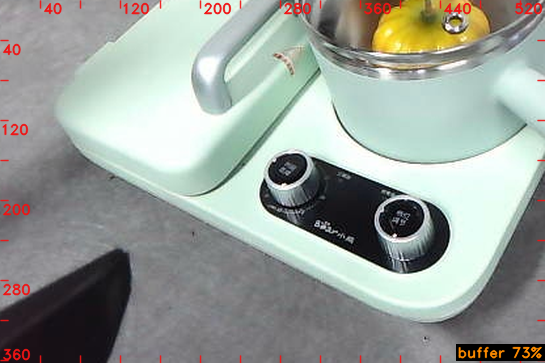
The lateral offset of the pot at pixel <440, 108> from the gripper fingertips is 0.05 m to the right.
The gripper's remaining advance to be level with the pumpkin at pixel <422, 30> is 0.27 m.
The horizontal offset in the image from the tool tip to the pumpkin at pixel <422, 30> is 0.05 m to the right.
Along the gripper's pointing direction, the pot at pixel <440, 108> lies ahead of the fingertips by 0.22 m.
